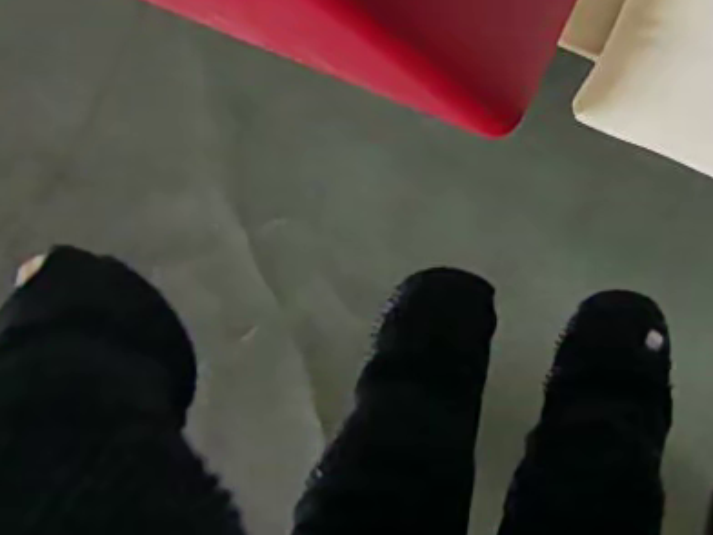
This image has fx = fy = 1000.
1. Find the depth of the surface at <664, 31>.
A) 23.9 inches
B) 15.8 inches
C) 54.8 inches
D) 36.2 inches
A)
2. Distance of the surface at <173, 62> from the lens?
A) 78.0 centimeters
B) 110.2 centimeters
A)
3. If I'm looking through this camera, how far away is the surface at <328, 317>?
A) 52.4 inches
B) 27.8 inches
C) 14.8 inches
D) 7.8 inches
B)
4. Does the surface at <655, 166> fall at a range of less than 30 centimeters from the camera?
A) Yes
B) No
B)
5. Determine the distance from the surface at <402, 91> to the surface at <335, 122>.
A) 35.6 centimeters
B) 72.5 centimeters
A)
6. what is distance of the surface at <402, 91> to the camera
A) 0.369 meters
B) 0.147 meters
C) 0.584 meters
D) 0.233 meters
A)
